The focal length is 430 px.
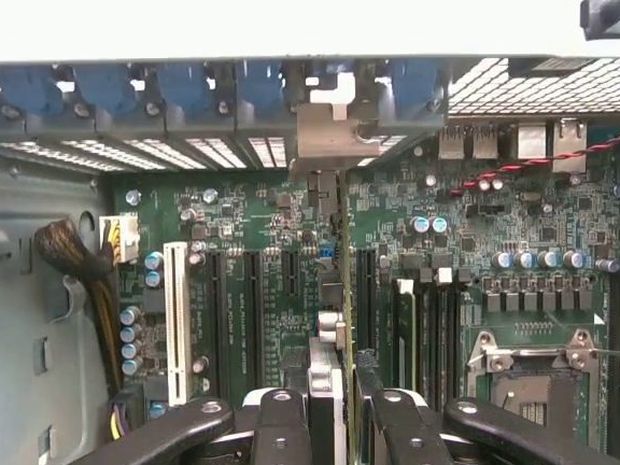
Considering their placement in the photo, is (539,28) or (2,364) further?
(2,364)

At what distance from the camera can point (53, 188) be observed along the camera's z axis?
183 mm

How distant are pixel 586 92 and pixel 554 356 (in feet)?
0.484

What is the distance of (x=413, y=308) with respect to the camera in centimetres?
20.3

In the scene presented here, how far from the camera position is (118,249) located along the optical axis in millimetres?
206

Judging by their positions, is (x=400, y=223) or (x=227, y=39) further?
(x=400, y=223)

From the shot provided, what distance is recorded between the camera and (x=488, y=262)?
238 mm

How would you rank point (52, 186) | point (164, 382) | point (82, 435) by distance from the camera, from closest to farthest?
1. point (52, 186)
2. point (82, 435)
3. point (164, 382)

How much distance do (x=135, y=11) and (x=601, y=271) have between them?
0.866 feet

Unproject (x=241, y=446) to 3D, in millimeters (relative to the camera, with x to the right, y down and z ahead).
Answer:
(-15, 48, 94)

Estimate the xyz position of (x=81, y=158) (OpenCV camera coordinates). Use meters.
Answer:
(-0.093, -0.030, 0.169)

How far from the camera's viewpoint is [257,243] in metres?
0.233

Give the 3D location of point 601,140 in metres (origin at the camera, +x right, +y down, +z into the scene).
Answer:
(0.161, -0.051, 0.234)

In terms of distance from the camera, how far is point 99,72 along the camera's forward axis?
0.342ft

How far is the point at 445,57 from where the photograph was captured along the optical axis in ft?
0.285

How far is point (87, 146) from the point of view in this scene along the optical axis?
5.72 inches

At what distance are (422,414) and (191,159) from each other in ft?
0.452

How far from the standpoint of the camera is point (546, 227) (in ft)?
0.782

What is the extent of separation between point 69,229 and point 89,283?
0.163ft

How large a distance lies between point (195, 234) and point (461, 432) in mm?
171

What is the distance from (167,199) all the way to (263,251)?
59 mm

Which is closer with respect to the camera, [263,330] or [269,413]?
[269,413]

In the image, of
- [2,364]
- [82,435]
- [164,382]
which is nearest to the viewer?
[2,364]
